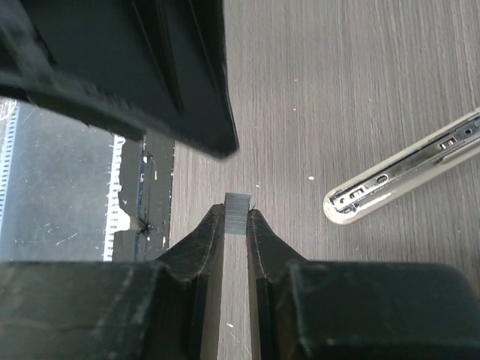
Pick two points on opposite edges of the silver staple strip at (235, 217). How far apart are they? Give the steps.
True size ≈ 2.0 cm
Endpoints: (233, 234), (238, 194)
Size in the image = √((238 - 233)² + (234 - 194)²) = 40 px
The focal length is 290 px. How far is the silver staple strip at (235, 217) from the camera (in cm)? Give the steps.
Depth = focal length · true size / size in the image = 290 · 2.0 / 40 = 14.5 cm
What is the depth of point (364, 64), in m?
0.30
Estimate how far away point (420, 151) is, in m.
0.25
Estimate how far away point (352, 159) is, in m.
0.29
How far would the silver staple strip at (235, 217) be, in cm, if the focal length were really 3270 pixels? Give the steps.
Depth = focal length · true size / size in the image = 3270 · 2.0 / 40 = 163.5 cm
